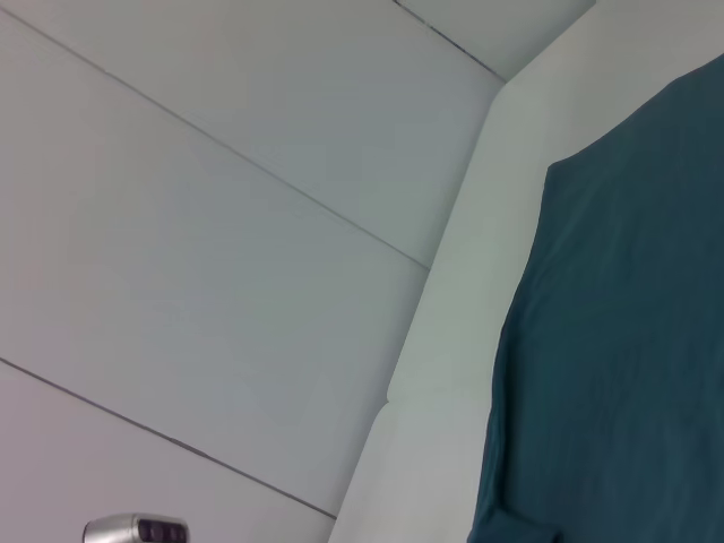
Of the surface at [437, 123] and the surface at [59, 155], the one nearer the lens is the surface at [59, 155].
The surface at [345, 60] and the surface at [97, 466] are 25.8 inches apart.
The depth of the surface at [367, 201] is 39.0 inches.
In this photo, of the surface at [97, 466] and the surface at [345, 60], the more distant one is the surface at [345, 60].
